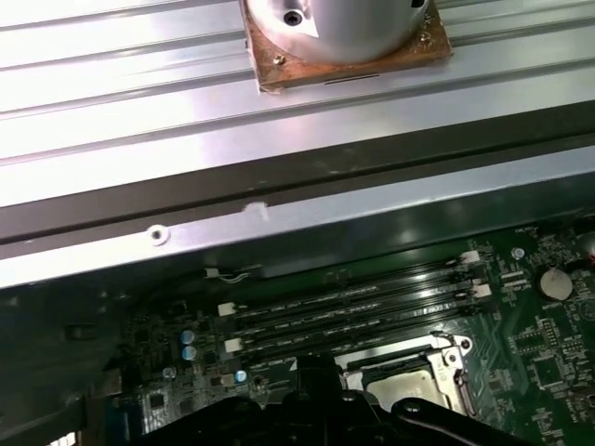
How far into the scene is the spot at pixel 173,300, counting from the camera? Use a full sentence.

The distance from the camera to the spot at pixel 173,300 is 22.5 centimetres.

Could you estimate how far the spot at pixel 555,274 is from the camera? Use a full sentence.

The estimated depth of the spot at pixel 555,274 from the camera is 22.8 centimetres.

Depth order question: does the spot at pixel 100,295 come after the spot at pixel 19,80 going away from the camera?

No.

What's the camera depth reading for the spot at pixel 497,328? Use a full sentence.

The z-distance from the camera to the spot at pixel 497,328 is 22.5 centimetres.

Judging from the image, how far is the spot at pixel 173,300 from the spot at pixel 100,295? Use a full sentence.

The spot at pixel 173,300 and the spot at pixel 100,295 are 6.9 centimetres apart.

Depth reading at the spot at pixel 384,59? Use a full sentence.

The spot at pixel 384,59 is at a depth of 28.8 centimetres.

